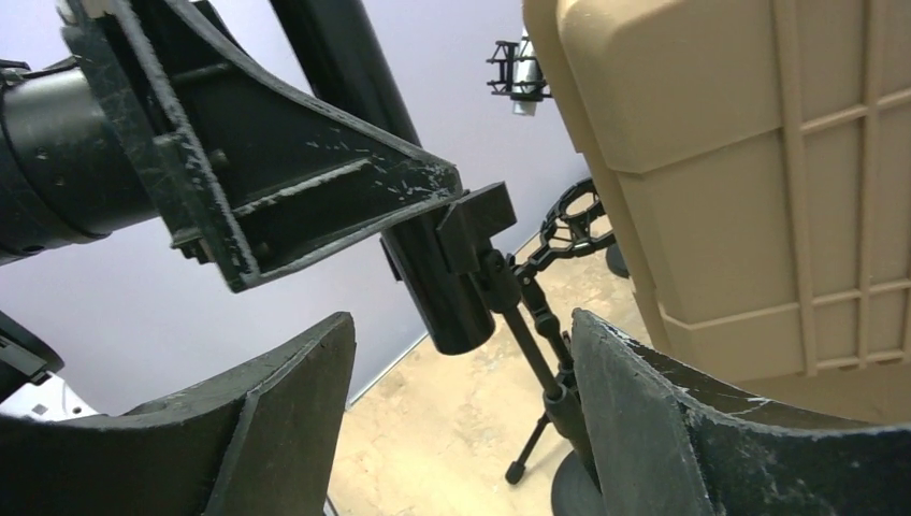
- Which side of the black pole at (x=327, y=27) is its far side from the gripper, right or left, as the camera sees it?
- Left.
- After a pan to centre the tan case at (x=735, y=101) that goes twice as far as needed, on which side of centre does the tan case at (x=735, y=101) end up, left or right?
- Left.
